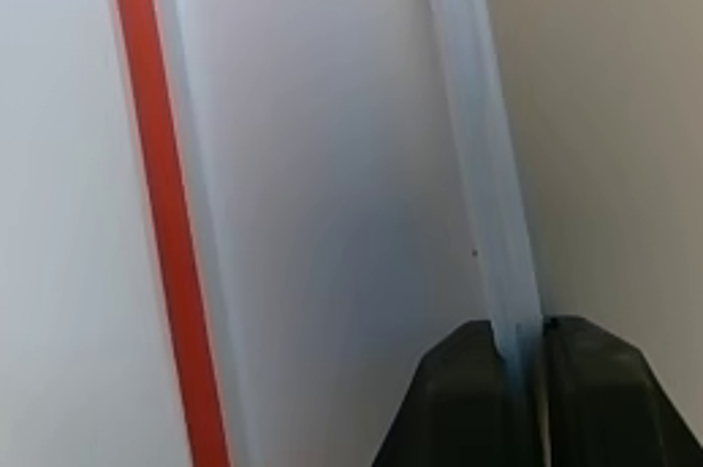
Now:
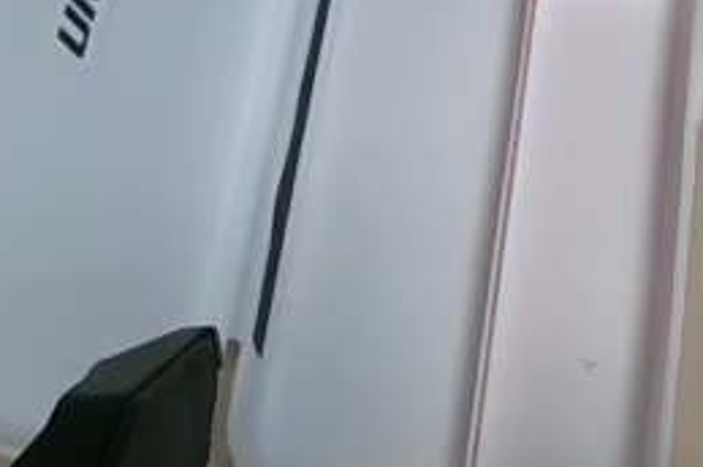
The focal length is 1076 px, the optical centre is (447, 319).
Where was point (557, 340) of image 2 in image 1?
out of view
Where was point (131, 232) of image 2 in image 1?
out of view
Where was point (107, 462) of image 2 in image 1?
on the gripper
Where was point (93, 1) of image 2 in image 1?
out of view
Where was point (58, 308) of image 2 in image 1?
out of view
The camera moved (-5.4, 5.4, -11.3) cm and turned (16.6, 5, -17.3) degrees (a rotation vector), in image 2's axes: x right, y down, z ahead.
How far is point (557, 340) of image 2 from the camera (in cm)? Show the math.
In image 1: out of view, so can't triangulate
Depth by eye ~ 22.3 cm
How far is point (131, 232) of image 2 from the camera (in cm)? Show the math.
In image 1: out of view, so can't triangulate
Depth by eye ~ 20.2 cm
